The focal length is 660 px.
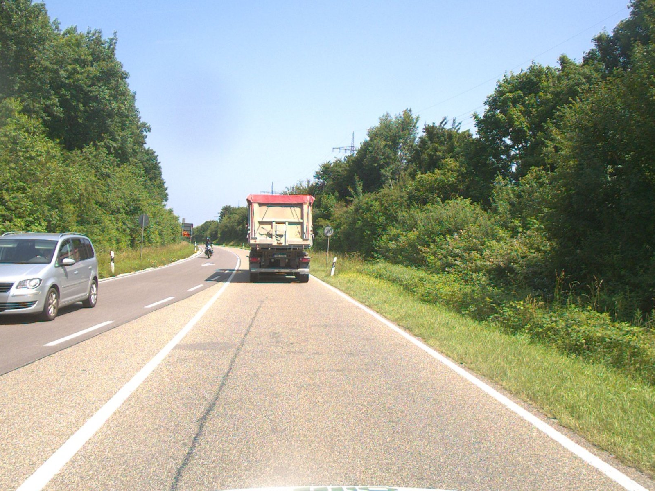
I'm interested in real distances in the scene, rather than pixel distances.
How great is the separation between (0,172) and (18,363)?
19802 mm

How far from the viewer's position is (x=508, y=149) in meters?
45.9

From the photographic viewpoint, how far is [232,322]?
13092 mm

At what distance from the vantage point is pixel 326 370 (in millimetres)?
8338

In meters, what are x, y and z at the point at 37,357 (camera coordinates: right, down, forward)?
(-3.89, 1.43, 8.76)

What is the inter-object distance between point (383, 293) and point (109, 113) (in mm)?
47114

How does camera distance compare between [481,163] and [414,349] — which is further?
[481,163]

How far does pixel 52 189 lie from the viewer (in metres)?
32.1

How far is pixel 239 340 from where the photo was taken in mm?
10775

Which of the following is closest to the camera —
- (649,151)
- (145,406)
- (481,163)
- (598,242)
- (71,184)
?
(145,406)

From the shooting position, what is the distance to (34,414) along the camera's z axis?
5982mm

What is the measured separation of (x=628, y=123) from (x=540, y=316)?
5.28 meters

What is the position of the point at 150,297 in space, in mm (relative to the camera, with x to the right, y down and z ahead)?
(-5061, 1424, 18731)

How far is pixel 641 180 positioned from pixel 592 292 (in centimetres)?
319

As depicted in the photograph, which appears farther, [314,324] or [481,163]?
[481,163]

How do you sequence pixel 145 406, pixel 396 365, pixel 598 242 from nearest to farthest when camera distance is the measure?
1. pixel 145 406
2. pixel 396 365
3. pixel 598 242

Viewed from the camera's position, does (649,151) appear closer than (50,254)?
Yes

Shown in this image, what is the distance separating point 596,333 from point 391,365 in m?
3.15

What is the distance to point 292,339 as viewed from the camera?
1086cm

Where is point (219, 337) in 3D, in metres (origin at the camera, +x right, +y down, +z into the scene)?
(-1.80, 1.47, 10.98)

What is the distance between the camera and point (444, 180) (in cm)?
4443

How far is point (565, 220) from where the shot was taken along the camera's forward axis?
54.8 ft

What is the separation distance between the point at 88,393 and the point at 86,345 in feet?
11.0
